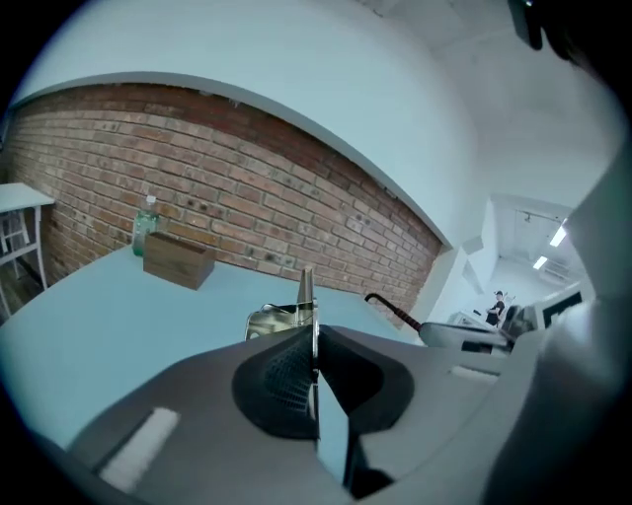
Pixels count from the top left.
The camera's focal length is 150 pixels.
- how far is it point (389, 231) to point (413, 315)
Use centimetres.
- 103.8 cm
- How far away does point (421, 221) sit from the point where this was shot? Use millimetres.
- 1025 mm
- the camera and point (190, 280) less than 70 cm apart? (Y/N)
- Y
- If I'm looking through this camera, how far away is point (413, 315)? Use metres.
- 1.325 m
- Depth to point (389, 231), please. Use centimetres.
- 91.8 cm
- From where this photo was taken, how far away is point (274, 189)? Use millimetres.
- 600 mm
